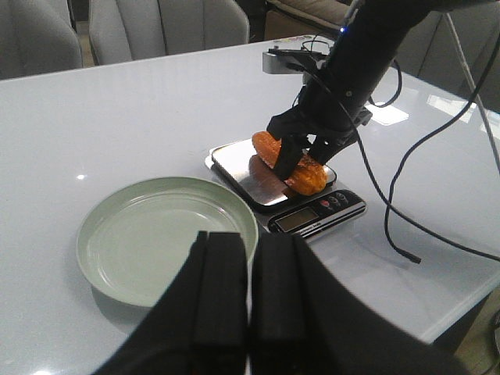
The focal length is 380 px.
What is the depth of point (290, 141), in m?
0.438
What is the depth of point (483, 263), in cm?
47.1
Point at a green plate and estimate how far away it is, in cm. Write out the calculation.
Position in the image: (136, 238)
Edges: (83, 272), (241, 200)
Span in pixels = sqrt((241 - 83)^2 + (272 - 200)^2) = 174 px
True span: about 19.3 cm
Distance from the camera = focal length * true span / span in pixels = 380 * 19.3 / 174 = 42.1 cm
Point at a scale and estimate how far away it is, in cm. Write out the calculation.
Position in the image: (282, 210)
Edges: (209, 167), (354, 218)
Span in pixels = sqrt((354 - 209)^2 + (218 - 167)^2) = 154 px
True span: about 20.7 cm
Distance from the camera = focal length * true span / span in pixels = 380 * 20.7 / 154 = 51.1 cm
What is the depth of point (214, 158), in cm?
53.6
